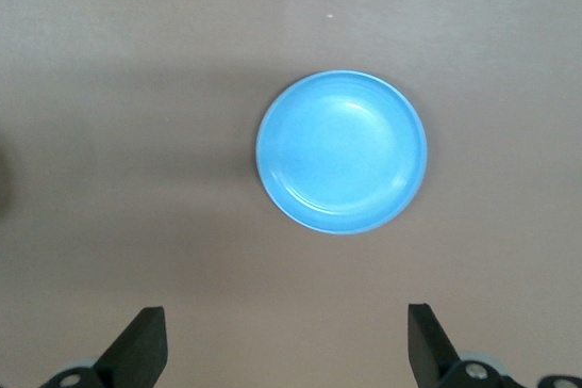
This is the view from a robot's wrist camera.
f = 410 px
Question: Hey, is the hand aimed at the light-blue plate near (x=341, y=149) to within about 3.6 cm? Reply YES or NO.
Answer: NO

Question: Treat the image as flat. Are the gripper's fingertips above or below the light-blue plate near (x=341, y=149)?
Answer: Below

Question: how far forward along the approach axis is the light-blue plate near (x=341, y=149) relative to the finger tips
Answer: Roughly 0.332 m

